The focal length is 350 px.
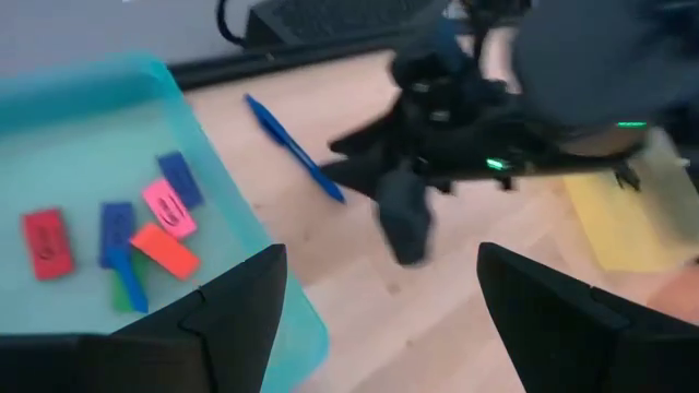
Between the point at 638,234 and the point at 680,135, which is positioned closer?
the point at 680,135

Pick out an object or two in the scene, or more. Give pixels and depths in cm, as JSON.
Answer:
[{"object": "teal bin", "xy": [300, 338], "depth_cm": 29.4}]

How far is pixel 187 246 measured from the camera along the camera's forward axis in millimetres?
283

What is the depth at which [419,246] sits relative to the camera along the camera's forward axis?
202 millimetres

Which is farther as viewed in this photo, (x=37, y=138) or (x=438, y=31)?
(x=37, y=138)

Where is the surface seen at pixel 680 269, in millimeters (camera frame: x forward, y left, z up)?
(554, -521, -110)

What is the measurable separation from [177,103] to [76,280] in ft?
0.479

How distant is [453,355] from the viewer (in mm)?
348

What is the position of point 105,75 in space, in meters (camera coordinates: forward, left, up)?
(0.243, 0.171, 0.086)

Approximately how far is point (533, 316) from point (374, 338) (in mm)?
263

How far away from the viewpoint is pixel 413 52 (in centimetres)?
19.6

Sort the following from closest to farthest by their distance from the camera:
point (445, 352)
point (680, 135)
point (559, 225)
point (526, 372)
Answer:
point (526, 372) → point (680, 135) → point (445, 352) → point (559, 225)

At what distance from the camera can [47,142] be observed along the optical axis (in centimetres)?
26.6

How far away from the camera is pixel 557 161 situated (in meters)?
0.209

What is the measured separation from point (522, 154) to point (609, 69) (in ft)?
0.273

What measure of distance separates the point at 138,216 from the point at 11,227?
2.99 inches

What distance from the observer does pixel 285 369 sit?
0.928ft

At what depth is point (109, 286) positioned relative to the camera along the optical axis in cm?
25.5
